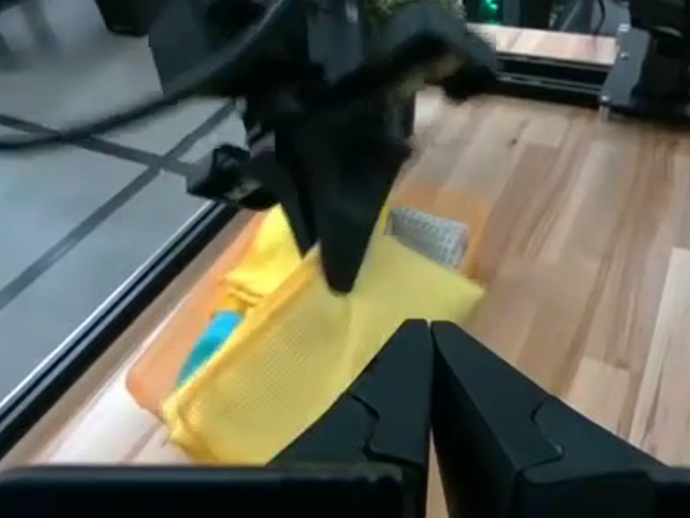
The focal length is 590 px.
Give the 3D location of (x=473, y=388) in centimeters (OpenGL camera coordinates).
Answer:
(1.7, -1.7, -7.6)

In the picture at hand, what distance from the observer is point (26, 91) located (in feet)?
9.63

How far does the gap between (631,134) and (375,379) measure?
2.110 ft

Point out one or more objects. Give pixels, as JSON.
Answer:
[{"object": "grey towel", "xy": [431, 234]}, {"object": "teal-blue towel", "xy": [209, 343]}]

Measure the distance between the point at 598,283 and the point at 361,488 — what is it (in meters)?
0.50

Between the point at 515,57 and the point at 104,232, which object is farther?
the point at 104,232

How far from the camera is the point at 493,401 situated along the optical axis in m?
0.07

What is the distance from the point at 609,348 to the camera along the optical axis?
437mm

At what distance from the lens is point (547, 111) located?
26.74 inches

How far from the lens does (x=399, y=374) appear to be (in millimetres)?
80

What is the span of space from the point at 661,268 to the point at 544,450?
492 mm

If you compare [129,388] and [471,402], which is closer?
[471,402]

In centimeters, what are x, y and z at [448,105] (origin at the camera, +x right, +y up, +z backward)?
(12.9, 19.0, -71.8)

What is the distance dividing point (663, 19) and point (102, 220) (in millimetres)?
1935

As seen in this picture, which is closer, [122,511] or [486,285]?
[122,511]

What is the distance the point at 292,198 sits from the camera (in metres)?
0.29

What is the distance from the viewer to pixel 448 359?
3.40 inches

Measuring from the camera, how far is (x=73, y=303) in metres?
1.82
